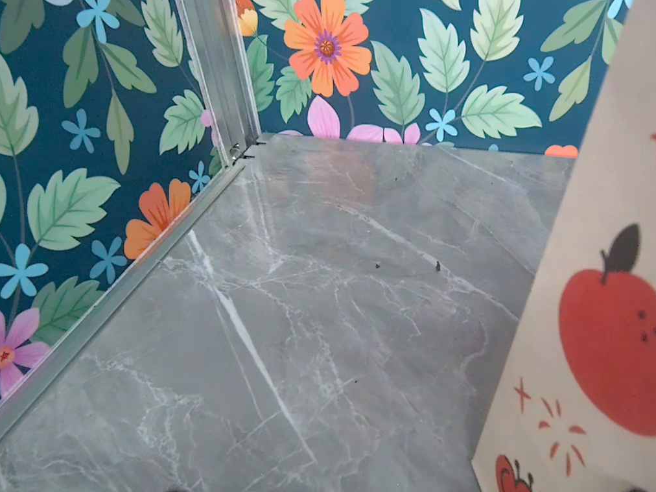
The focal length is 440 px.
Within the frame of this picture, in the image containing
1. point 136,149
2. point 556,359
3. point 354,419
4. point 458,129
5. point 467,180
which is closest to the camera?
point 556,359

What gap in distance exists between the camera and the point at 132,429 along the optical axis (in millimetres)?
220

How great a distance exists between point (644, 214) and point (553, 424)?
0.06 m

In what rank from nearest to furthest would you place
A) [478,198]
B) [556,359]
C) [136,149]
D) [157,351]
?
[556,359]
[157,351]
[478,198]
[136,149]

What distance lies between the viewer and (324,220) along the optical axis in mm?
336

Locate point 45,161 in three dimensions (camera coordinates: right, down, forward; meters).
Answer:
(-0.183, -0.051, 0.332)

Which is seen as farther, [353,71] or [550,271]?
[353,71]

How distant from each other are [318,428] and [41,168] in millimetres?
254

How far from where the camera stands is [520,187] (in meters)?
0.34

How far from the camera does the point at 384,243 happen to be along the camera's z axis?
0.30 meters

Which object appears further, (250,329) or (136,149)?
(136,149)

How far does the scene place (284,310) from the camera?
0.878 feet

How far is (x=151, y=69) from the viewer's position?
0.41m

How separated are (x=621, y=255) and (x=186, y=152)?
439 mm

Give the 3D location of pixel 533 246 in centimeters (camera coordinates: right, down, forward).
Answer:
(14.4, 0.0, 28.3)

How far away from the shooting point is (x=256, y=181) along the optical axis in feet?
1.28

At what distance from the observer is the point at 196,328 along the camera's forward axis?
0.870 ft

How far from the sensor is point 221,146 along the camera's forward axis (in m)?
0.51

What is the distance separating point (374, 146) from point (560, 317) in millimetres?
335

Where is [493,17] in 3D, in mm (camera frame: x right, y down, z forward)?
(147, -189, 373)

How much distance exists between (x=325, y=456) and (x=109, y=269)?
26.5cm

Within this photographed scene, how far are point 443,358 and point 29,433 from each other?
7.85 inches

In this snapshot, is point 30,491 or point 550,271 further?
point 30,491
